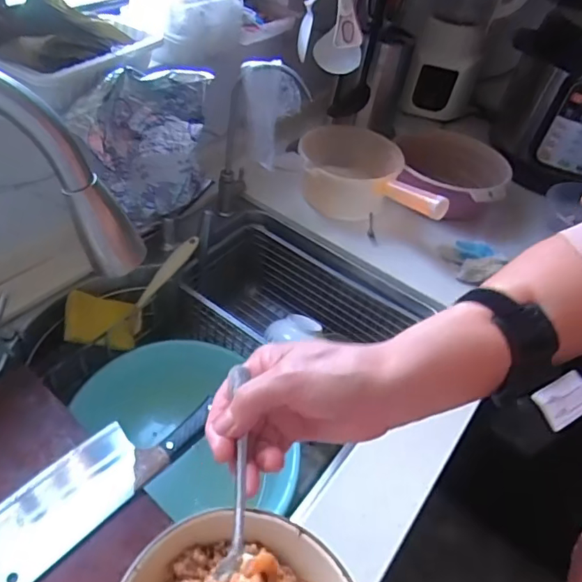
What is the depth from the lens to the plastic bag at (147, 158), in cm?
71.5
